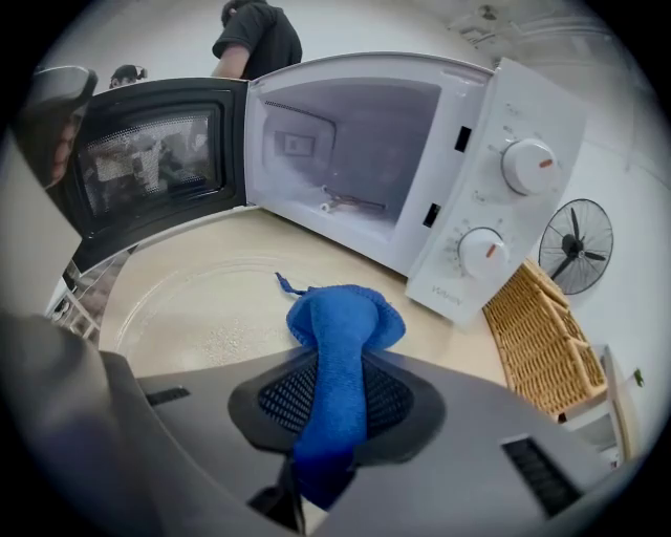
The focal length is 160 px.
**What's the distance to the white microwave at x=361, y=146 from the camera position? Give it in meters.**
0.355 m

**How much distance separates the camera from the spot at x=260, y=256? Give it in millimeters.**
208 mm

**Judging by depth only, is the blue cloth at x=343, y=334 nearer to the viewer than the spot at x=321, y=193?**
Yes

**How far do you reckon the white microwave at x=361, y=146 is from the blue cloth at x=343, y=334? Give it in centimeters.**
45.0 cm

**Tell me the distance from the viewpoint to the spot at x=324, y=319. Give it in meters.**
0.101 m

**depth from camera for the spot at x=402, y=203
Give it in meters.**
0.340 m

